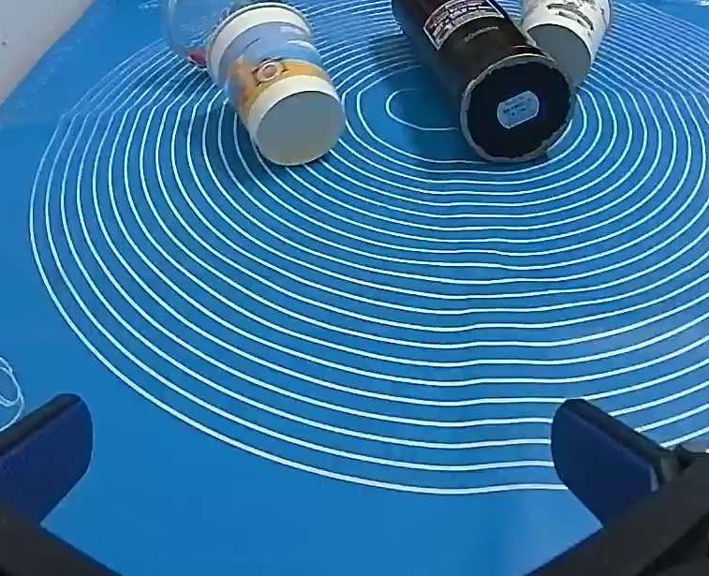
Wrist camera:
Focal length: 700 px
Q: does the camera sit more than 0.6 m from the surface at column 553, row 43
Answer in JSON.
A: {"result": false}
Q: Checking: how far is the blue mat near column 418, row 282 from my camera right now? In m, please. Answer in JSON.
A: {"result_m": 0.318}
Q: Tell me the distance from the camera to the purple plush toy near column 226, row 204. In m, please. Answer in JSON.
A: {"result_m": null}
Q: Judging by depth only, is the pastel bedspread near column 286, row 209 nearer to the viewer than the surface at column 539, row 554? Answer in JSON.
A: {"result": null}
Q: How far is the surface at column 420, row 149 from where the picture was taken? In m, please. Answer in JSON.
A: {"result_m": 0.399}
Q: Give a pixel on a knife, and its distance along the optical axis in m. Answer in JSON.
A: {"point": null, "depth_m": null}
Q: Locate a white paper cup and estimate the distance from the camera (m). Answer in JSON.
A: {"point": [563, 20], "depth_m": 0.417}
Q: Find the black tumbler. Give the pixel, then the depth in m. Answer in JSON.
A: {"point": [479, 62], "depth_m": 0.354}
